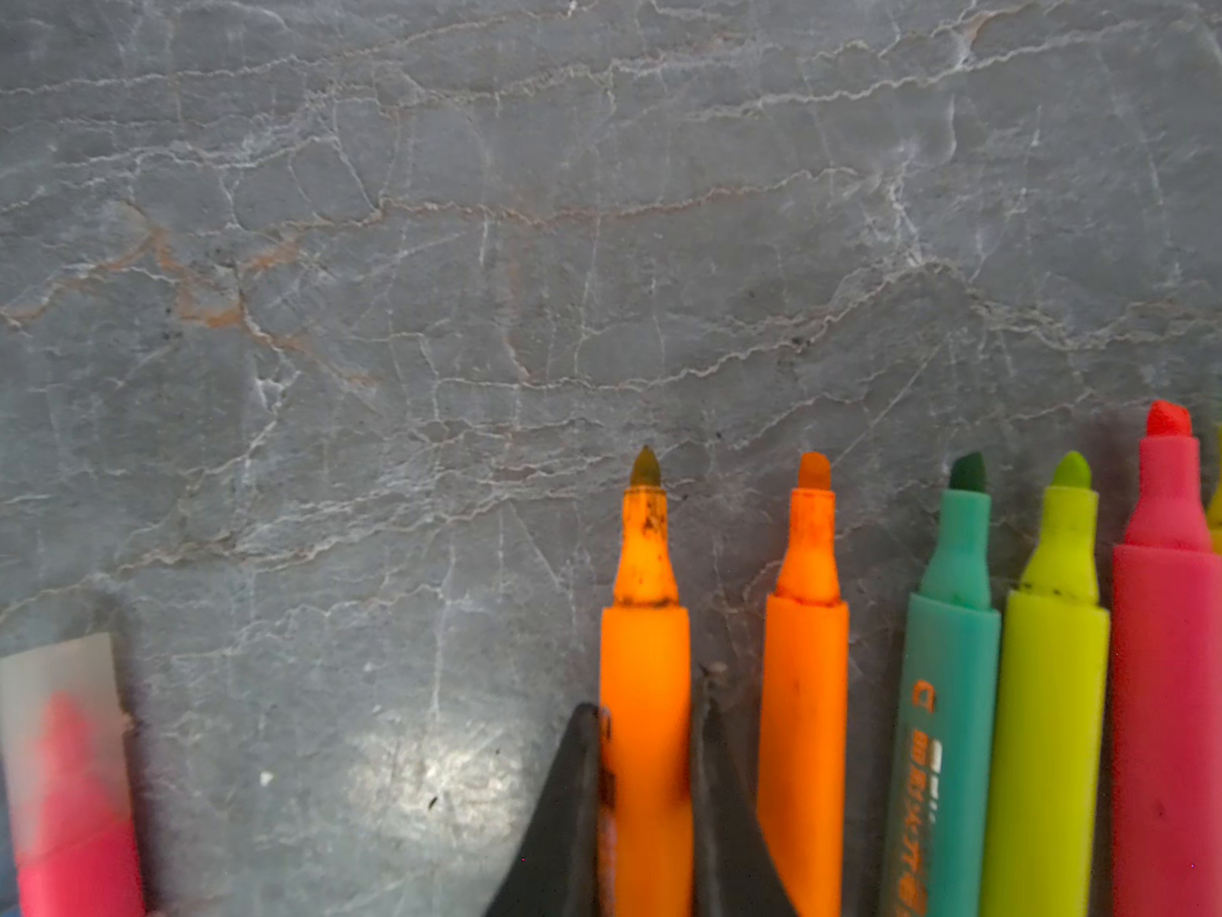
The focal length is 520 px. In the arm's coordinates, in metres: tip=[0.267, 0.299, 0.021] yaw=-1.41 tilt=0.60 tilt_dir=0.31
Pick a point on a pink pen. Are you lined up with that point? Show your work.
Pink pen: at (76, 834)
Where the gripper would land, going straight down: (636, 736)
Gap right in the picture: about -0.102 m
Gap up in the picture: about -0.017 m
Picture right, in the arm's axes = (cos(yaw), sin(yaw)) = (cos(-1.41), sin(-1.41)) = (0.160, -0.987)
Picture up, in the arm's axes = (-sin(yaw), cos(yaw)) = (0.987, 0.160)
Move = gap right * picture right + gap up * picture up = -0.102 * (0.160, -0.987) + (-0.017) * (0.987, 0.160) = (-0.033, 0.098) m
Goal = tip + move = (0.267, 0.299) + (-0.033, 0.098) = (0.234, 0.397) m
Length of the move = sqrt((-0.033)^2 + 0.098^2) = 0.103 m
Lined up (within 0.02 m)? 0.103 >= 0.02, so no
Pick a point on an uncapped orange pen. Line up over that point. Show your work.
Uncapped orange pen: at (645, 650)
Where the gripper would land, going straight down: (636, 736)
Gap right in the picture: about 0.003 m
Gap up in the picture: about 0.017 m
Picture right, in the arm's axes = (cos(yaw), sin(yaw)) = (cos(-1.41), sin(-1.41)) = (0.160, -0.987)
Picture up, in the arm's axes = (-sin(yaw), cos(yaw)) = (0.987, 0.160)
Move = gap right * picture right + gap up * picture up = 0.003 * (0.160, -0.987) + 0.017 * (0.987, 0.160) = (0.017, 0.000) m
Goal = tip + move = (0.267, 0.299) + (0.017, 0.000) = (0.284, 0.299) m
Length of the move = sqrt(0.017^2 + 0.000^2) = 0.017 m
Already lined up (within 0.02 m)? 0.017 < 0.02, so yes
